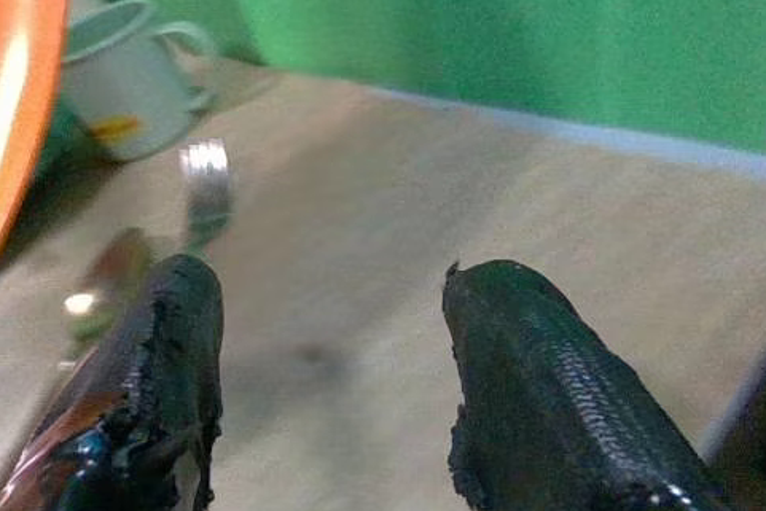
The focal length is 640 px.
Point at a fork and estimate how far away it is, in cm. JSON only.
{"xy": [206, 175], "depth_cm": 36.2}
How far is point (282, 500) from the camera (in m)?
0.202
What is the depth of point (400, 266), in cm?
25.9
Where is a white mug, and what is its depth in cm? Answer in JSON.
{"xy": [123, 74], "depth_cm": 38.3}
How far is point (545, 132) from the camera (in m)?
0.289
